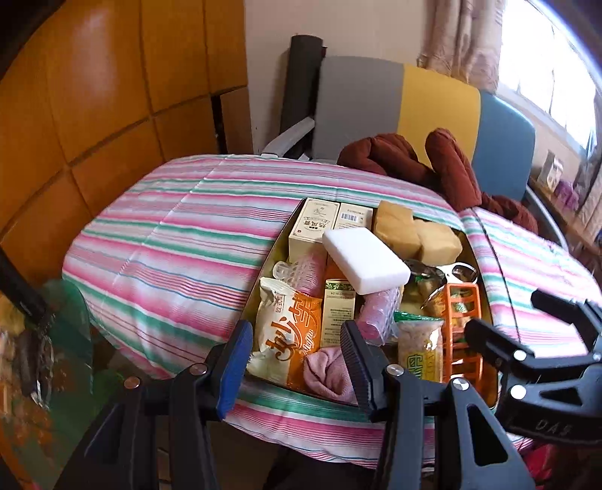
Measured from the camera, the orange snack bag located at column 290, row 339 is 18.5 cm away.
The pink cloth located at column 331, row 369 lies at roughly 16.7 cm from the camera.
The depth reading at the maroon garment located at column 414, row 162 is 48.4 cm.
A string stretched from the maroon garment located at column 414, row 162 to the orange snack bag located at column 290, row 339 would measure 52.7 cm.
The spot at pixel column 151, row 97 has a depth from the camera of 54.1 cm.
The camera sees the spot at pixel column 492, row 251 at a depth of 33.0 cm.
